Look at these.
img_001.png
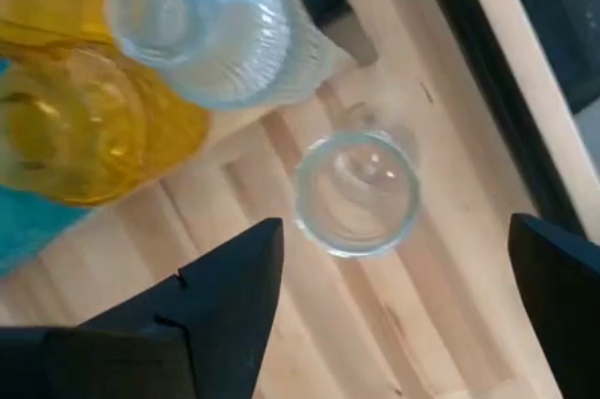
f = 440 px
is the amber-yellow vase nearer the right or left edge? left
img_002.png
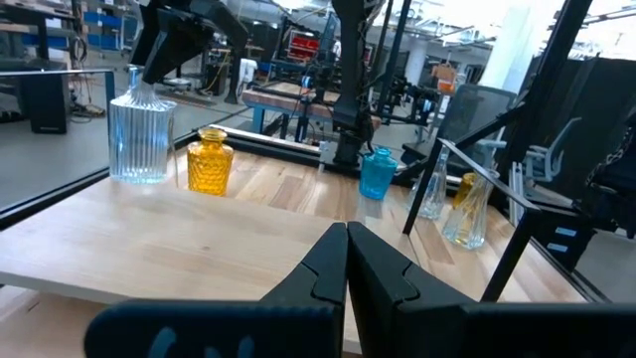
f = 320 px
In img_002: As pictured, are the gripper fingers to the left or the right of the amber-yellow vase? right
